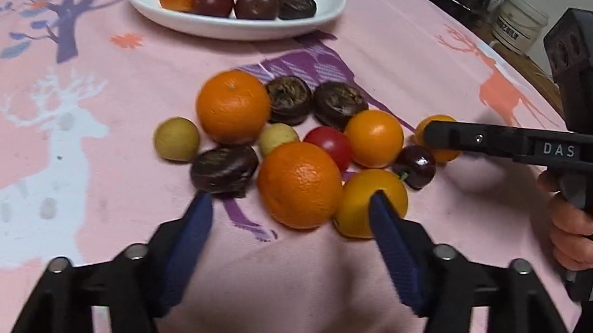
Question: If this photo were flipped left to right, which half would the dark cherry at (x=416, y=165) appear in, left or right?
Answer: Left

Question: From the camera's view, the space between the dark cherry at (x=416, y=165) and the big orange at (x=299, y=186) lies on which side of the big orange at (x=299, y=186), right or left?
Answer: Right

